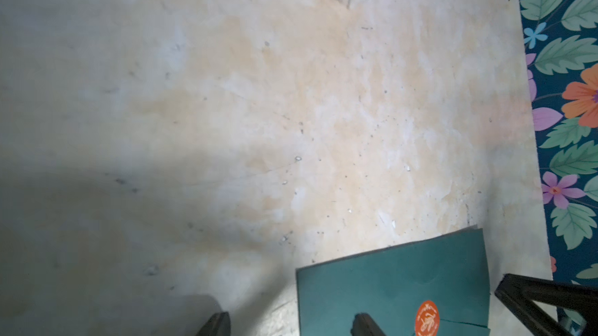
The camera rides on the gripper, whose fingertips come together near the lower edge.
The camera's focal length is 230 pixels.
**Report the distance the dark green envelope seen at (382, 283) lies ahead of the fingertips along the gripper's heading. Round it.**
0.05 m.

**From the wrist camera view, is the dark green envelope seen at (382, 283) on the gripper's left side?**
No.

